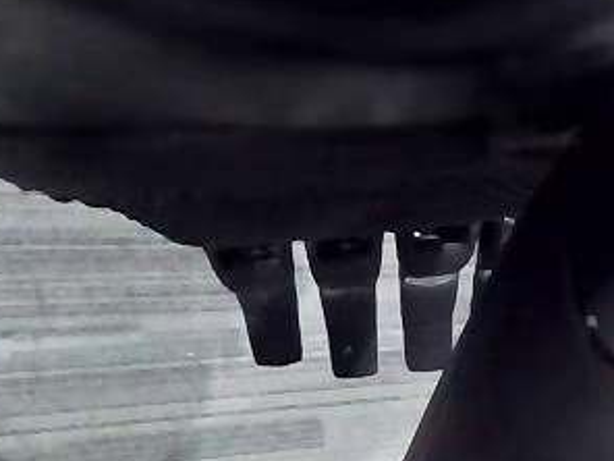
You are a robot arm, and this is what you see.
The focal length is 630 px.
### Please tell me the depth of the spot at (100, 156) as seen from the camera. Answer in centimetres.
The depth is 6.9 centimetres.

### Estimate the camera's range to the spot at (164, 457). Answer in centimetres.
58.8 centimetres.

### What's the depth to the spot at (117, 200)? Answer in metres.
The spot at (117, 200) sits about 0.093 metres away.

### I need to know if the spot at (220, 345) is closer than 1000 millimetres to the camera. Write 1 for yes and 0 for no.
1

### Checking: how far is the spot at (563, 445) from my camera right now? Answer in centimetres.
That's 4.2 centimetres.

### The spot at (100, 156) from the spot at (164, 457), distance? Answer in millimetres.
I get 575 millimetres.

